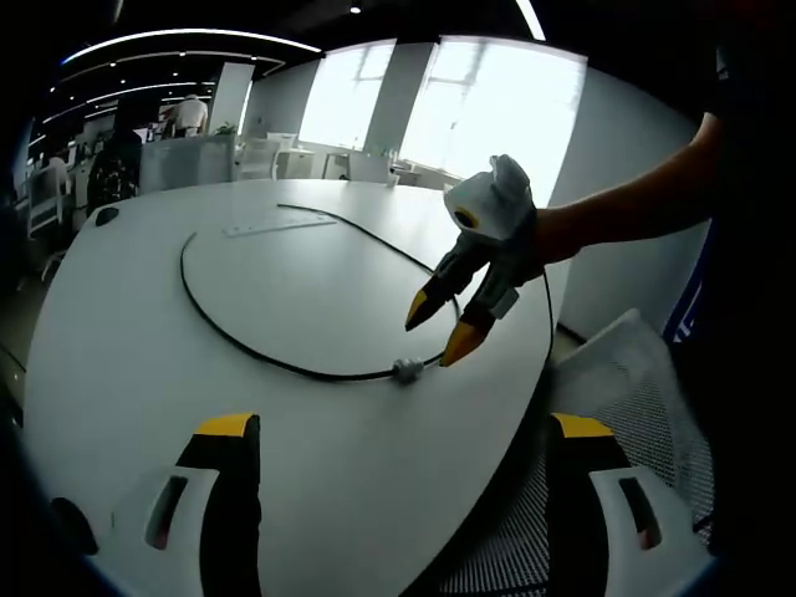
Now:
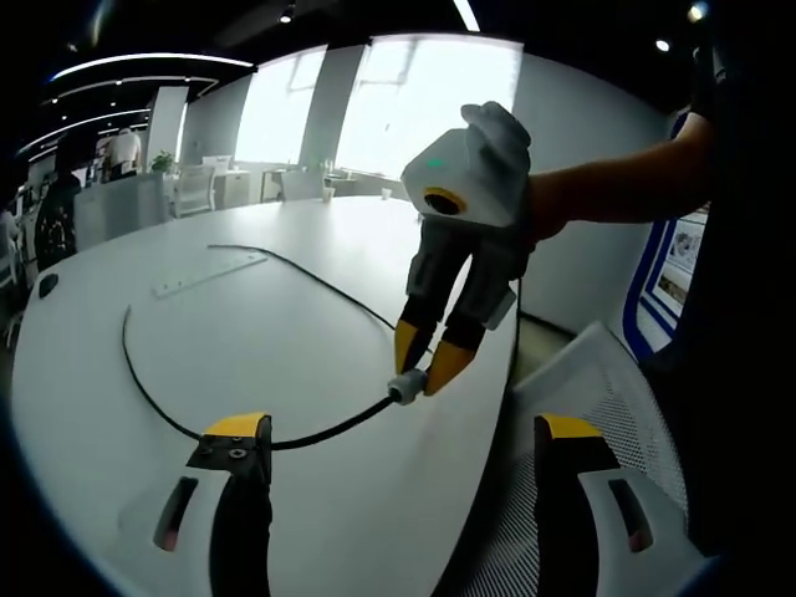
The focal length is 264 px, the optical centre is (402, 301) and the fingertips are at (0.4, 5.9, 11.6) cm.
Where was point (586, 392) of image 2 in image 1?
[620, 371]
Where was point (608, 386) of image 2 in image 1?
[643, 368]
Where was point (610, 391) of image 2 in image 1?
[643, 373]
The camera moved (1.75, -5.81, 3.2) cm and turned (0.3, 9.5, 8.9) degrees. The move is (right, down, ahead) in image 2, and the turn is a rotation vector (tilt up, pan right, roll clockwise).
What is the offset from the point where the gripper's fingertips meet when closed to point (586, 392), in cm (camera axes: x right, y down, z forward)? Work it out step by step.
In image 1: (620, 371)
Lens distortion: too large to triangulate
Depth ~ 23.9 cm
Right of the camera ~ 21.4 cm
Down from the camera ~ 10.6 cm
Offset = (right, down, depth) - fingertips = (21.4, 10.6, 23.9) - (0.4, 5.9, 11.6) = (21.0, 4.7, 12.3) cm
Between the fingers? no
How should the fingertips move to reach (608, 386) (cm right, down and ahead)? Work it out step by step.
In image 1: (643, 368)
Lens distortion: too large to triangulate
Depth ~ 21.0 cm
Right of the camera ~ 22.3 cm
Down from the camera ~ 9.2 cm
Offset = (right, down, depth) - fingertips = (22.3, 9.2, 21.0) - (0.4, 5.9, 11.6) = (21.9, 3.3, 9.4) cm
Between the fingers? no
